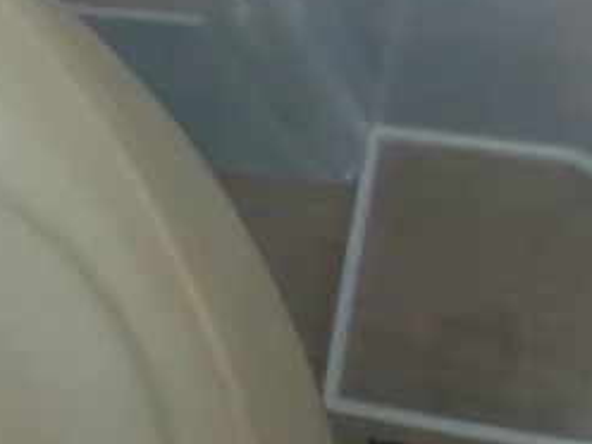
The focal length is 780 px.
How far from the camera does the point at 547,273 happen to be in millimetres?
198

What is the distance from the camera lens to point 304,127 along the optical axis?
0.217m

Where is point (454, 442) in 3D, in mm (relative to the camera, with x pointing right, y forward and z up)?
(40, 195, -56)

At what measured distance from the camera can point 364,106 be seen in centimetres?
21.7

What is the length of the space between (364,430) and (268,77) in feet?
0.332

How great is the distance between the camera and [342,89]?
0.718 feet

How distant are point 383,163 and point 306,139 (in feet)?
0.074

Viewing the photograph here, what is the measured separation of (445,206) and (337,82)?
4.7cm

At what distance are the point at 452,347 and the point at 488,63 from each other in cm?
7.9

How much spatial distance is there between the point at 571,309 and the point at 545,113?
53 mm

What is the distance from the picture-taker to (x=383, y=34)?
22.1 cm

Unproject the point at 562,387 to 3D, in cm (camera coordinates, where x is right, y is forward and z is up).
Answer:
(6.7, 19.3, -4.2)

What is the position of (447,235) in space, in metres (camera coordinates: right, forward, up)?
(0.040, 0.204, -0.003)

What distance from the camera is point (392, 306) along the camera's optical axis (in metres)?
0.203

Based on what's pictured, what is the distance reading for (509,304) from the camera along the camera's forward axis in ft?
0.649

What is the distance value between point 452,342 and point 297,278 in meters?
0.044

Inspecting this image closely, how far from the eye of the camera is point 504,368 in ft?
0.642

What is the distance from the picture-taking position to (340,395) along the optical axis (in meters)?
0.202
